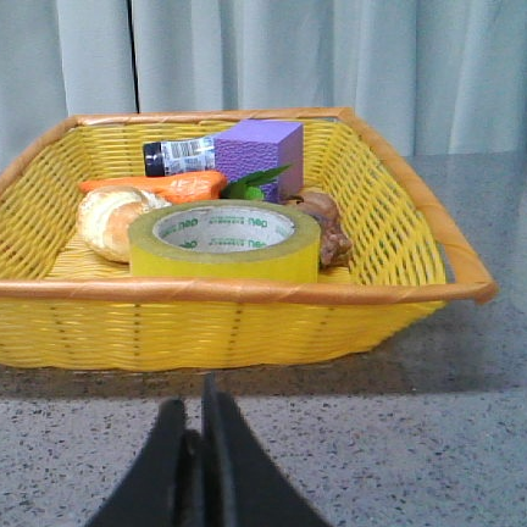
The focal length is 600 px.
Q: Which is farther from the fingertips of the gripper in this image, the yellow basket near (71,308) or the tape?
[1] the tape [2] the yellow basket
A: 1
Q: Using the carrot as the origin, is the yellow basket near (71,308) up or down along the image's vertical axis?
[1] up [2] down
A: 2
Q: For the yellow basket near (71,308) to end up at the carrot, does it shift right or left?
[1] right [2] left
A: 1
